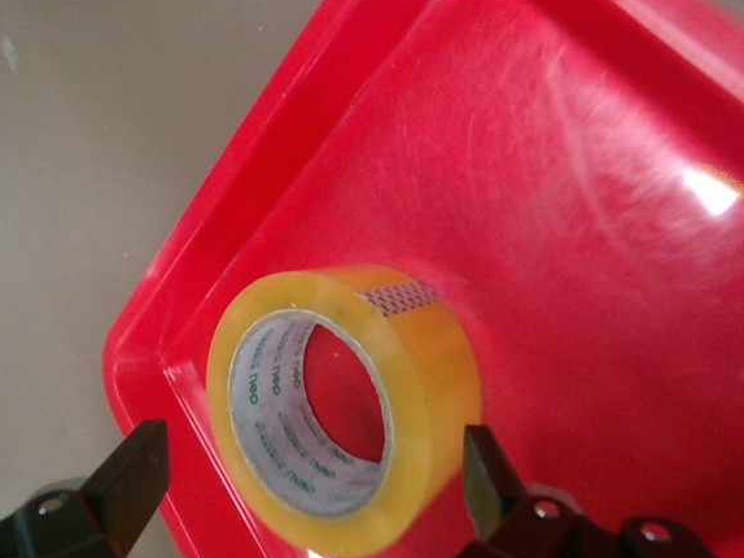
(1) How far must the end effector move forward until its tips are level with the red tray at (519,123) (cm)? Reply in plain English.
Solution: The approach depth from the fingertips to the red tray is about 4.1 cm.
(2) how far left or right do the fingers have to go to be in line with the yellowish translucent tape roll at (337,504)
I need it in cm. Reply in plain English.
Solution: To be in line with the yellowish translucent tape roll, the fingertips should slide 0.5 cm right.
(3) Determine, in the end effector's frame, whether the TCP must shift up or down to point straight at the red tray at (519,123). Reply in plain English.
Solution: In gripper coordinates, the vertical direction toward the red tray at (519,123) is up.
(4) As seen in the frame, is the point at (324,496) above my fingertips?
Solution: No.
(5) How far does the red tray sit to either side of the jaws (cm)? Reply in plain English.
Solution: The arm's lateral step to align the jaws with the red tray is 7.5 cm right.
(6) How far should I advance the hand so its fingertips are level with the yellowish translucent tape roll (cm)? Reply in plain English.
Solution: Looking down the gripper's axis, the fingertips are behind the yellowish translucent tape roll by 3.1 cm.
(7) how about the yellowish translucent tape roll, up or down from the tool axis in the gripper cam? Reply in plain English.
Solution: To aim directly at the yellowish translucent tape roll, the end effector must shift, in its own camera frame, down.
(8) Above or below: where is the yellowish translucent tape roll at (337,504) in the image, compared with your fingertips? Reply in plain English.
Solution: In the image, the yellowish translucent tape roll at (337,504) is below the fingertips.
